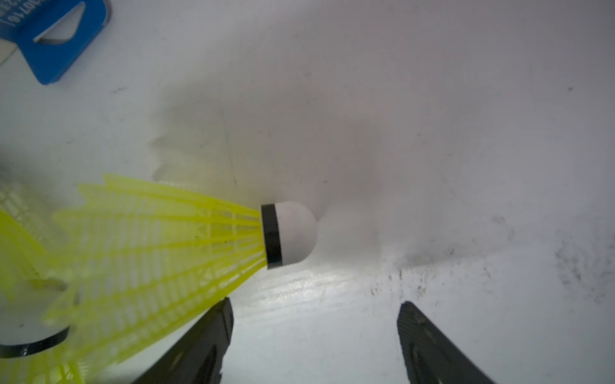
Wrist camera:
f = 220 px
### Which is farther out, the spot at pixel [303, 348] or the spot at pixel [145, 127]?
Of the spot at pixel [303, 348] and the spot at pixel [145, 127], the one with the larger depth is the spot at pixel [303, 348].

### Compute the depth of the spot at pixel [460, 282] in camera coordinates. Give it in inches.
The distance from the camera to the spot at pixel [460, 282] is 4.5 inches.

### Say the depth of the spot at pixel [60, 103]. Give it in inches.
The camera sees the spot at pixel [60, 103] at a depth of 4.0 inches.

